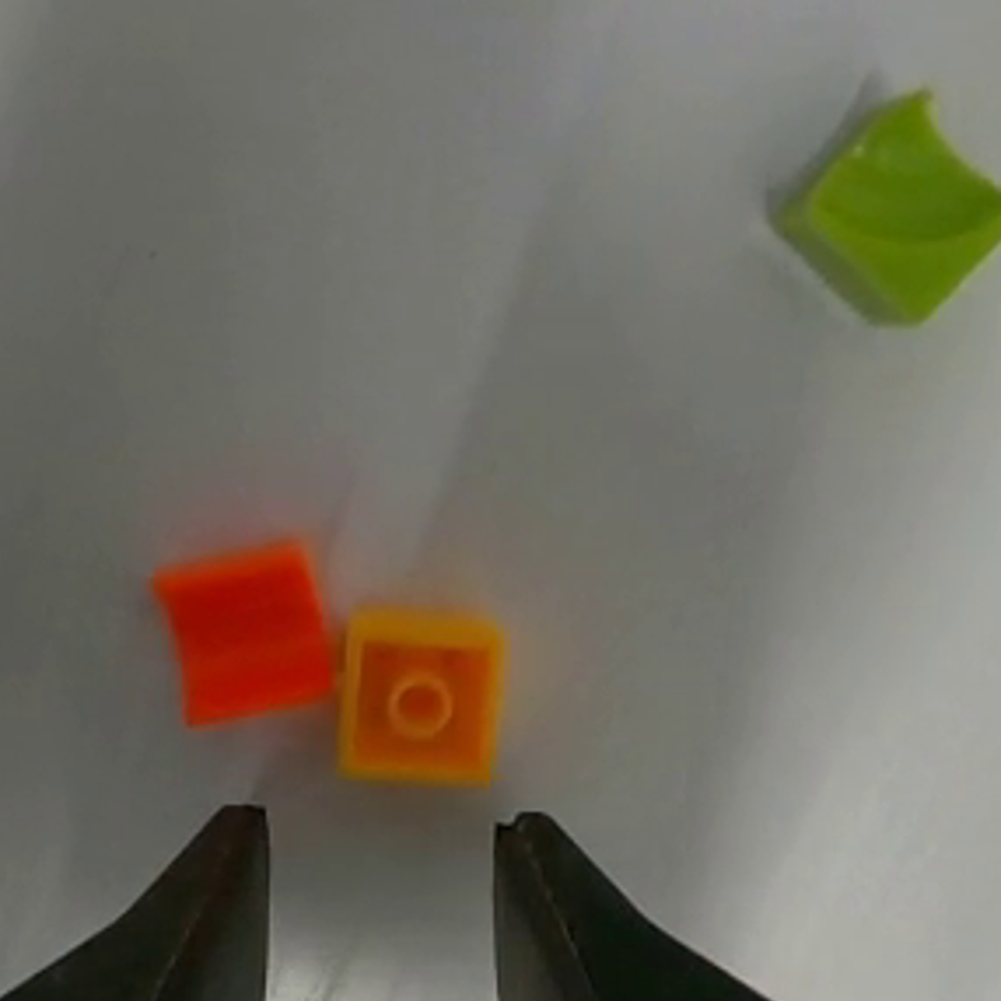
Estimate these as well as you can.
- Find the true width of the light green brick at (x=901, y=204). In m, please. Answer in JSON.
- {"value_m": 0.018}
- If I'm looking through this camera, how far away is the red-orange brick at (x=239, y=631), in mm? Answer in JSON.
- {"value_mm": 144}
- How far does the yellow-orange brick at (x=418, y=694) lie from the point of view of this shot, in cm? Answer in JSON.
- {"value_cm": 14.4}
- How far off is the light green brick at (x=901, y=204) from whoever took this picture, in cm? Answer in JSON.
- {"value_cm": 13.3}
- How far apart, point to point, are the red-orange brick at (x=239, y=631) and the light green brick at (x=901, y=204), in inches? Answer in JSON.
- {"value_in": 3.1}
